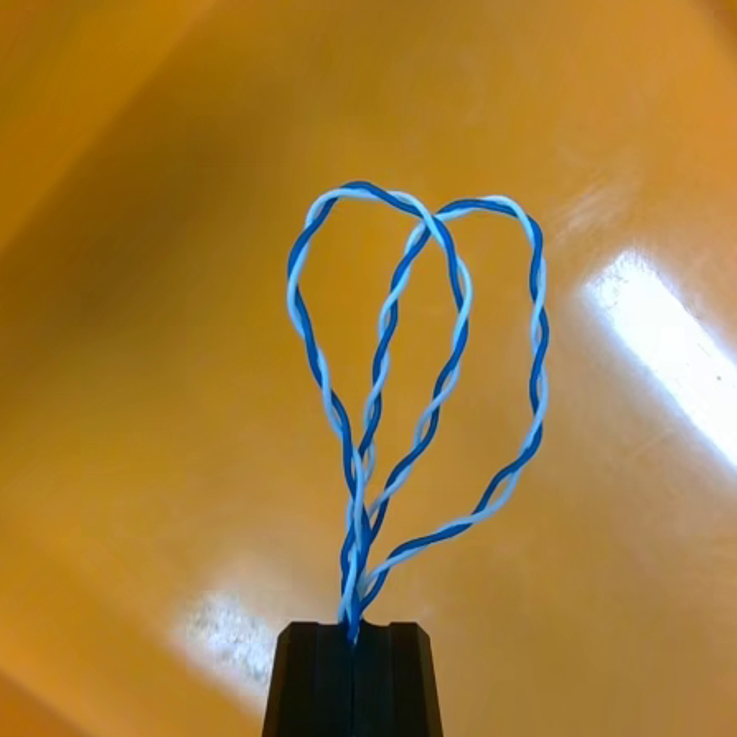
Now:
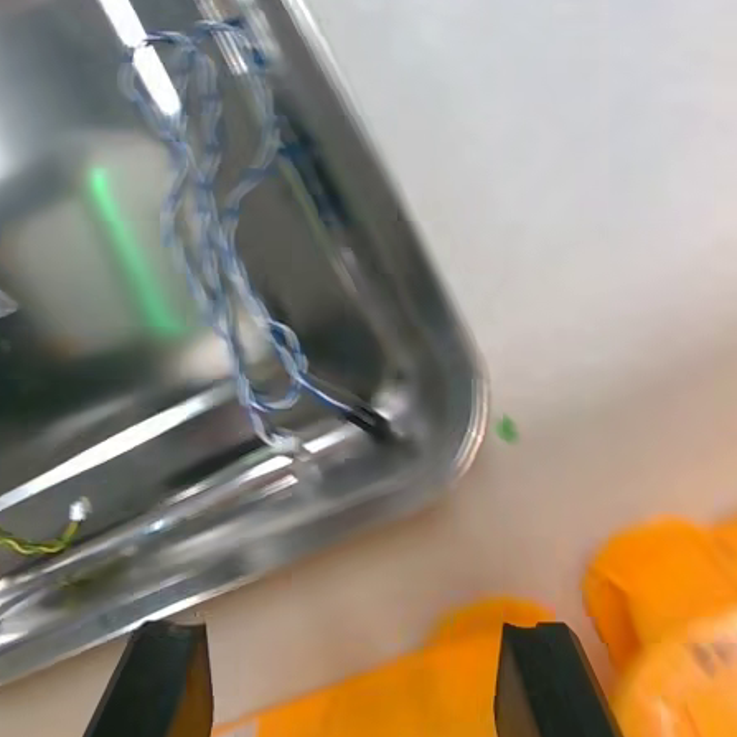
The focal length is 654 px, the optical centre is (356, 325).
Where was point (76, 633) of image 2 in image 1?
out of view
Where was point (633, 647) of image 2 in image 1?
out of view
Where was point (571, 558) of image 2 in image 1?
out of view
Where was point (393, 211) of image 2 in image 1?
out of view
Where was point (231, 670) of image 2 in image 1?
out of view
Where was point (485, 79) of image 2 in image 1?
out of view
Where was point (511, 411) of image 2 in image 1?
out of view
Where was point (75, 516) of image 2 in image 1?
out of view
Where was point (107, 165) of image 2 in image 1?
out of view
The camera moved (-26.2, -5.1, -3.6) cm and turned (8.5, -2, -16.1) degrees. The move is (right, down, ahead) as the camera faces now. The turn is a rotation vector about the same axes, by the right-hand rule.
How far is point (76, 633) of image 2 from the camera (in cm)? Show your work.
Same point in image 1: out of view, so can't triangulate
Depth by eye ≈ 23.7 cm
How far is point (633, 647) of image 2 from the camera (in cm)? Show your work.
Same point in image 1: out of view, so can't triangulate
Depth by eye ≈ 19.9 cm
